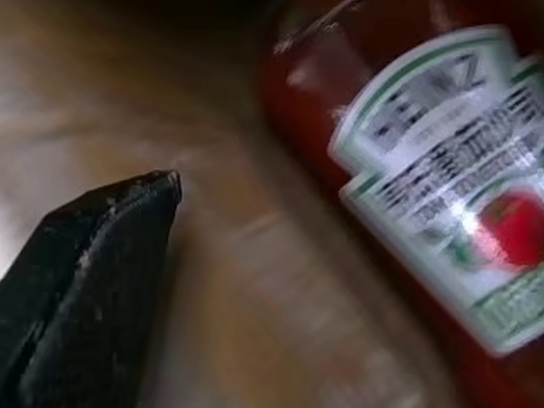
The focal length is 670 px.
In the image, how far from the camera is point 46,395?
0.067 metres

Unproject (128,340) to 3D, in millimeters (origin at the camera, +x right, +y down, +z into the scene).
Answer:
(-16, 16, 83)

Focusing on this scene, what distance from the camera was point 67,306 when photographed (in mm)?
69

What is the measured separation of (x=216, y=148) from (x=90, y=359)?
4.3cm

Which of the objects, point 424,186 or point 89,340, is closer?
point 89,340

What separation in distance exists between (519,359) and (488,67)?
51 mm

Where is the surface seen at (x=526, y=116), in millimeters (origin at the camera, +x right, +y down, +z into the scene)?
(44, -15, 113)

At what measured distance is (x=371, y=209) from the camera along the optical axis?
12.0 cm

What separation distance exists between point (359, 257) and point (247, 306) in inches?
1.04

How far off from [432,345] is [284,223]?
34 millimetres

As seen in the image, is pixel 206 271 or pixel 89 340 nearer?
pixel 89 340

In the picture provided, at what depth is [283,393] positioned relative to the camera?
9.4cm

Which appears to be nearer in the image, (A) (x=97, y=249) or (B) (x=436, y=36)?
(A) (x=97, y=249)

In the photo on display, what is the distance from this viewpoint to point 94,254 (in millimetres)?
75

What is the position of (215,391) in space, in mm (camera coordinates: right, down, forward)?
(-7, 25, 95)

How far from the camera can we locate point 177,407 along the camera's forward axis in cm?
9.5

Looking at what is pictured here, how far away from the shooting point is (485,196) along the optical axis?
0.372ft

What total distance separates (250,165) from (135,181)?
2.7cm

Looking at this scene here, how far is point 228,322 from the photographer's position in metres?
0.099

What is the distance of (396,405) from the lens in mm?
93

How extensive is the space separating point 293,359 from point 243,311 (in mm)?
10
